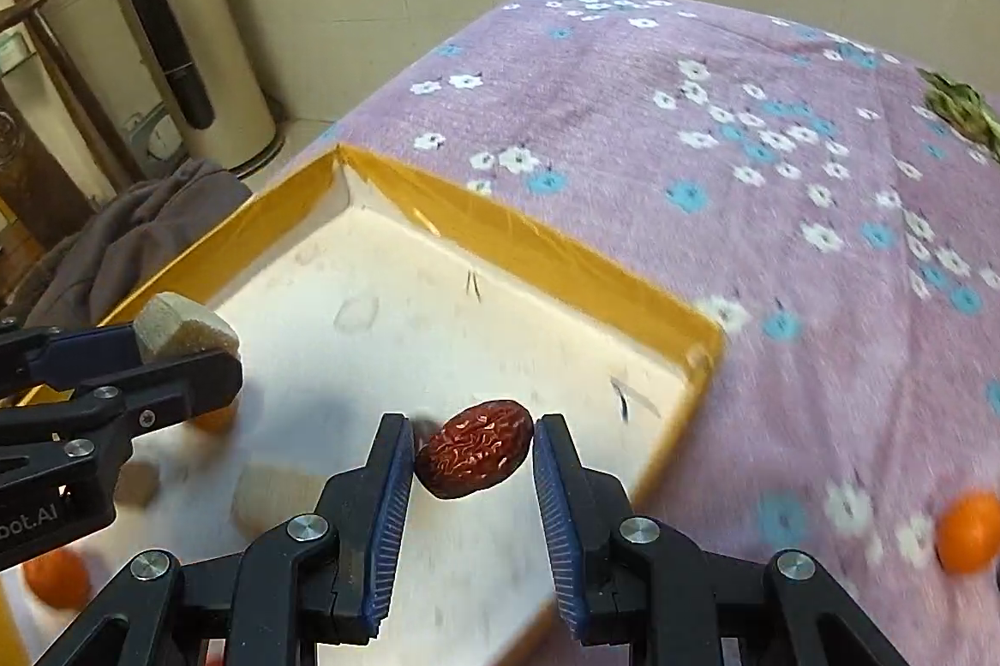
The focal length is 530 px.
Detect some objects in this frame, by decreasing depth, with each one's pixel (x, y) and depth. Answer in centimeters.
dark gray cloth: [77, 283], 59.5 cm
dark oval nut: [478, 448], 11.5 cm

